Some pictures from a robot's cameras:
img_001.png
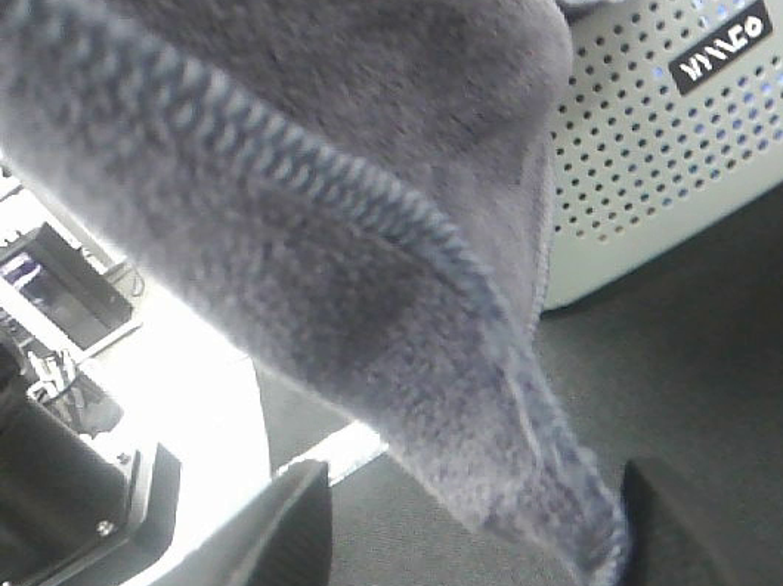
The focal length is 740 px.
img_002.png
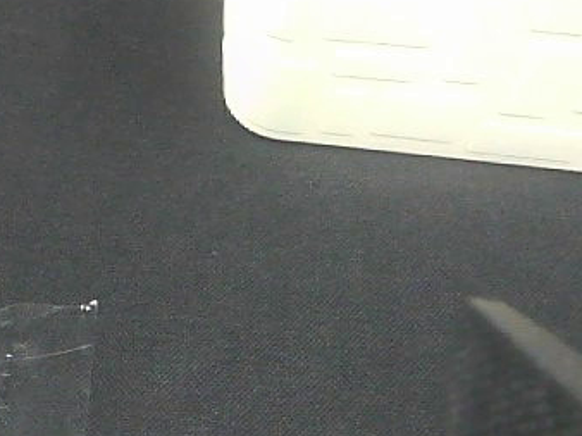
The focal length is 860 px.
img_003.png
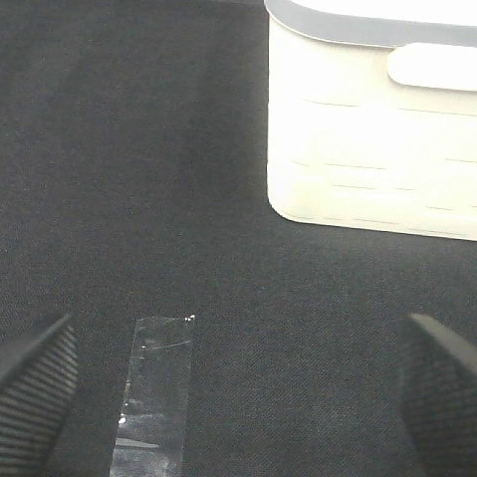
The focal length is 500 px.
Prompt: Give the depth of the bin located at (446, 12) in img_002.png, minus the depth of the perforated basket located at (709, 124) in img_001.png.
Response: -2.4 in

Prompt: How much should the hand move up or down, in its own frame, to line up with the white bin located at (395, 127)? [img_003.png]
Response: 0.5 in up

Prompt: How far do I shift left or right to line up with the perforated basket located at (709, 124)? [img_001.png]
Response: 5.3 in to the right

